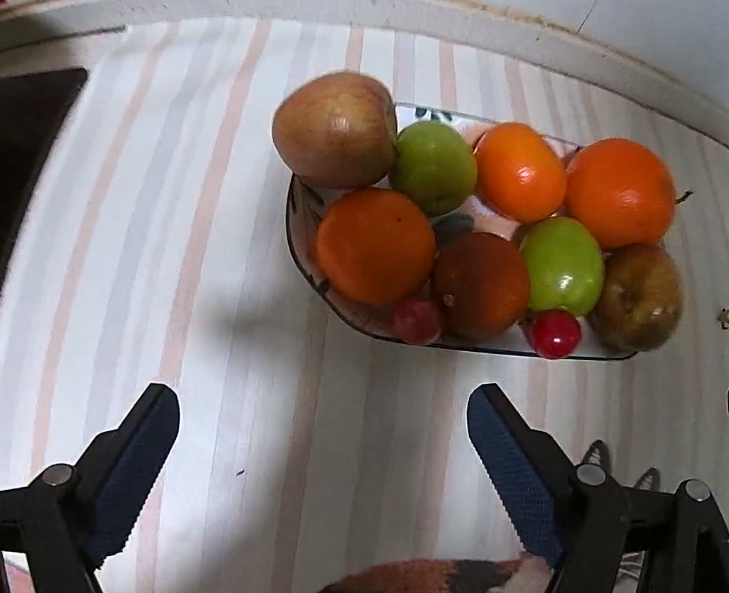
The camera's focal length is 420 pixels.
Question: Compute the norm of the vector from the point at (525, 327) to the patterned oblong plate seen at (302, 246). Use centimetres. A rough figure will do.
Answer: 14 centimetres

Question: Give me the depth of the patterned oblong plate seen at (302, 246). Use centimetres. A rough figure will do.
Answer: 22 centimetres

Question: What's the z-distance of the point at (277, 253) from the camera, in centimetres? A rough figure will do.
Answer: 25 centimetres

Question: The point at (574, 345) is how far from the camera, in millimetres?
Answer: 209 millimetres

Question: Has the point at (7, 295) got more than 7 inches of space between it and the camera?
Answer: yes

